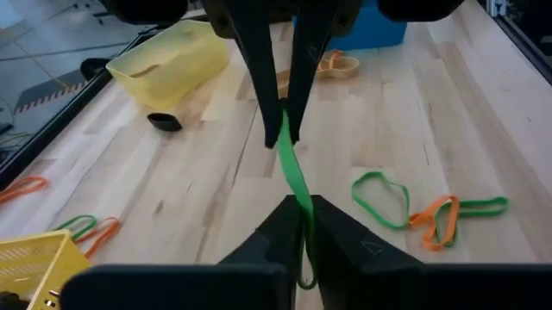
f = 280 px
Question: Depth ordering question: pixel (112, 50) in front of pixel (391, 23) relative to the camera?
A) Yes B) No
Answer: B)

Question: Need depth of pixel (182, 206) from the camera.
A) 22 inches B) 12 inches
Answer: B)

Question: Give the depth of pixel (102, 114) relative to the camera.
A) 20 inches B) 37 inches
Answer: A)

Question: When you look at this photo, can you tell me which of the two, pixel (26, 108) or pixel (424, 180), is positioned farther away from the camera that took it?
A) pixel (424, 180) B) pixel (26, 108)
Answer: B)

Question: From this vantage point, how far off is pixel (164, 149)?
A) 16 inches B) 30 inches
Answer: A)

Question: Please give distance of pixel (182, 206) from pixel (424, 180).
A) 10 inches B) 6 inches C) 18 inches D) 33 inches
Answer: A)

